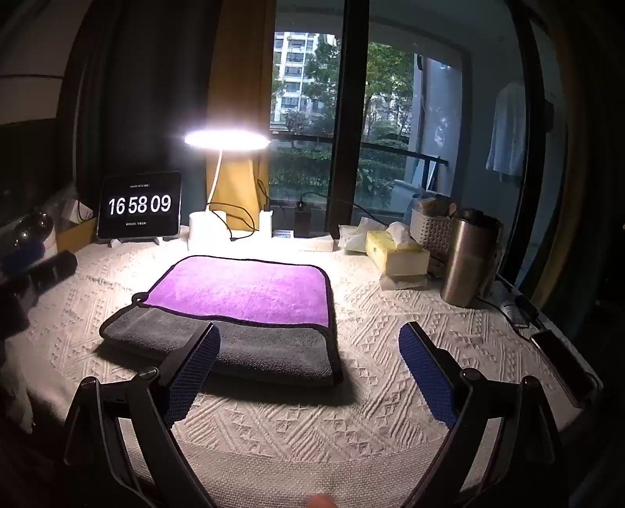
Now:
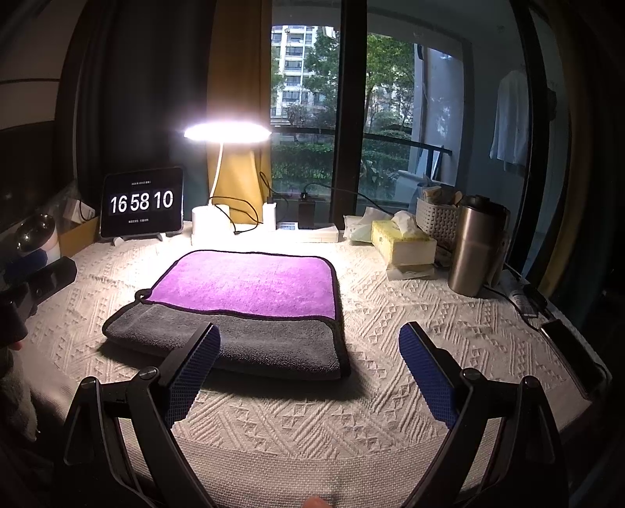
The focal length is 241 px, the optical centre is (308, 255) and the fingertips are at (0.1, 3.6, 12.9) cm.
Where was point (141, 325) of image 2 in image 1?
[139, 328]
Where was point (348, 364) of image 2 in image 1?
[340, 371]
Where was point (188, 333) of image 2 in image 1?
[185, 337]
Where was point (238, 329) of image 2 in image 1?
[234, 335]
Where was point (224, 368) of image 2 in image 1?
[220, 372]
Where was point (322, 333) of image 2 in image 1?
[315, 341]
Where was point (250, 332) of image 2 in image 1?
[245, 338]
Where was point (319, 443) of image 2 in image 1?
[312, 446]
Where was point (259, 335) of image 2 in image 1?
[255, 341]
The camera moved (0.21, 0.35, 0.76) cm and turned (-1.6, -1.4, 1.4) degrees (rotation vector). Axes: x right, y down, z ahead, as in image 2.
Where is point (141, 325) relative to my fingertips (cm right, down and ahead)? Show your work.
Match in image 1: (139, 328)
Lens distortion: too large to triangulate
Estimated depth ≈ 23.0 cm
Right of the camera ≈ -20.1 cm
Down from the camera ≈ 8.4 cm
From the fingertips = (right, down, depth) - fingertips = (-20.1, 8.4, 23.0) - (0.1, 3.6, 12.9) = (-20.2, 4.8, 10.1) cm
Between the fingers? no
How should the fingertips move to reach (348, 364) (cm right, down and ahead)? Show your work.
Match in image 1: (340, 371)
Lens distortion: small
With the camera's turn undone = (340, 371) rotated by (1.6, 1.4, -1.4) degrees = (348, 362)
Shift in y = 362 - 364 = -2 px, too small to triangulate
Estimated depth ≈ 21.6 cm
Right of the camera ≈ 3.8 cm
Down from the camera ≈ 10.6 cm
From the fingertips = (right, down, depth) - fingertips = (3.8, 10.6, 21.6) - (0.1, 3.6, 12.9) = (3.7, 7.0, 8.7) cm
Between the fingers? no
